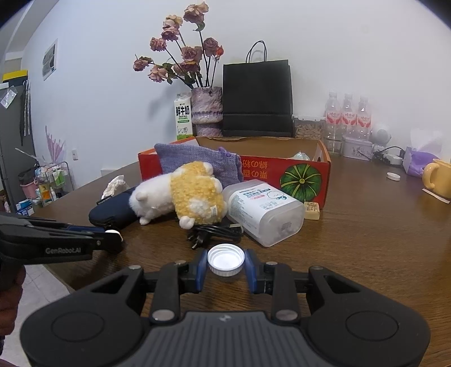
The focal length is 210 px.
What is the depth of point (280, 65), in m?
0.586
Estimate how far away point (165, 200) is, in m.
0.256
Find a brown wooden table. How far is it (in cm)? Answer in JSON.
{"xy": [366, 240], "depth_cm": 21.1}
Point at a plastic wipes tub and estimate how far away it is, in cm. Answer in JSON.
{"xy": [264, 209], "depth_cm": 20.8}
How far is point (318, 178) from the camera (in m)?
0.266
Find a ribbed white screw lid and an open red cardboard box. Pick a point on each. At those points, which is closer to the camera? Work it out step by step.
Ribbed white screw lid: pixel (225, 259), depth ≈ 13.0 cm
Open red cardboard box: pixel (304, 175), depth ≈ 27.2 cm
Depths: 13.0 < 27.2
Closer to the camera: ribbed white screw lid
